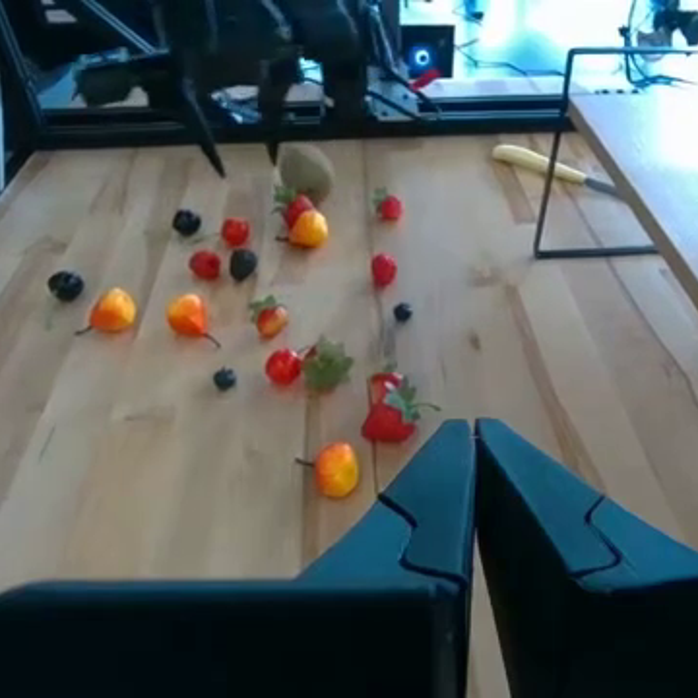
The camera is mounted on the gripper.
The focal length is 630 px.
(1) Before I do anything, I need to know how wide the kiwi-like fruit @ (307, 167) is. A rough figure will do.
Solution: Around 0.06 metres, I'd say.
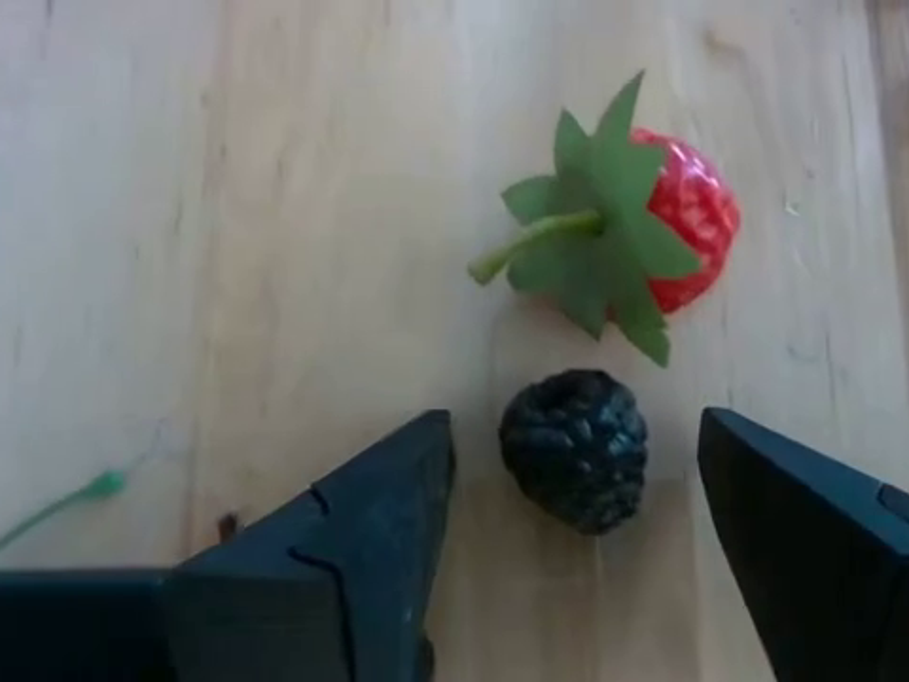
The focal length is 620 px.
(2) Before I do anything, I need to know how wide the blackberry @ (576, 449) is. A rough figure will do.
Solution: Around 0.02 metres, I'd say.
